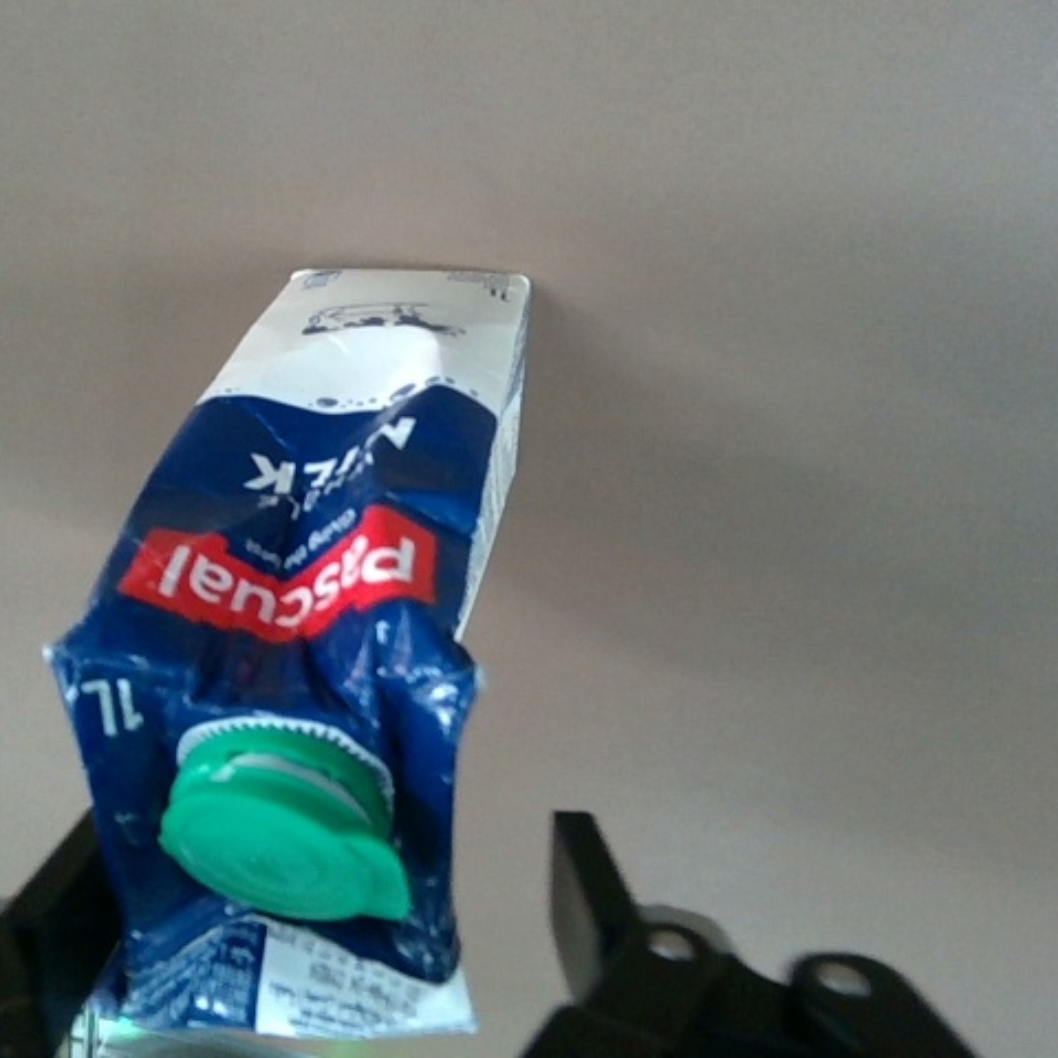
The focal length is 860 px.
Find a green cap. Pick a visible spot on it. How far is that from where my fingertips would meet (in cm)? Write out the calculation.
Where the fingertips would meet: pixel (348, 843), depth ≈ 16.4 cm
Green cap: pixel (278, 816), depth ≈ 10.6 cm
Ahead = object depth - fingertip depth = 10.6 - 16.4 = -5.8 cm
Right of the fingertips ≈ -0.5 cm
Down from the fingertips ≈ -2.4 cm
Distance = √(ahead² + right² + down²) = √((-5.8)² + (-0.5)² + (-2.4)²) = 6.3 cm
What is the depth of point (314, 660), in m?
0.121
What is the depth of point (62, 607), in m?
0.355
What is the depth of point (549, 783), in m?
0.374
